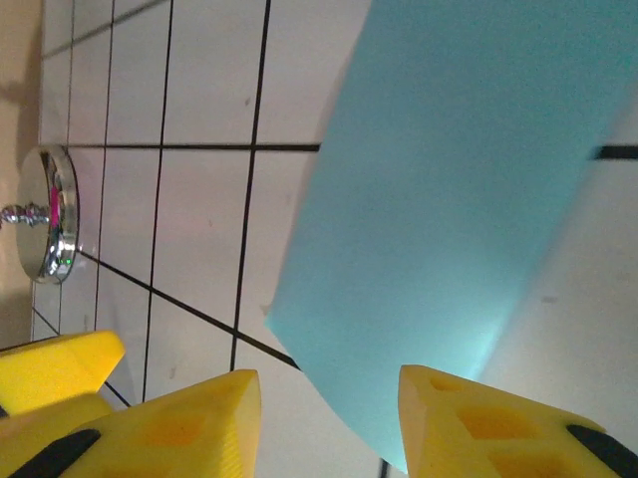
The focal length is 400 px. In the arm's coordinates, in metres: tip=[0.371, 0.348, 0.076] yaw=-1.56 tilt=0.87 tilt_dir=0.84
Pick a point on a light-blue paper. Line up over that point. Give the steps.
Light-blue paper: at (475, 109)
Where the gripper would land: (440, 348)
Gap right in the image ~ 0.018 m
Gap up in the image ~ 0.081 m
Image right, in the arm's axes = (cos(yaw), sin(yaw)) = (cos(-1.56), sin(-1.56)) = (0.011, -1.000)
Image up, in the arm's axes = (-sin(yaw), cos(yaw)) = (1.000, 0.011)
Move = gap right * image right + gap up * image up = 0.018 * (0.011, -1.000) + 0.081 * (1.000, 0.011) = (0.081, -0.017) m
New position = tip + move = (0.371, 0.348) + (0.081, -0.017) = (0.452, 0.331) m
Distance to move = sqrt(0.081**2 + (-0.017)**2) = 0.083 m
Lined up before the move (within 0.02 m)? 0.083 >= 0.02, so no
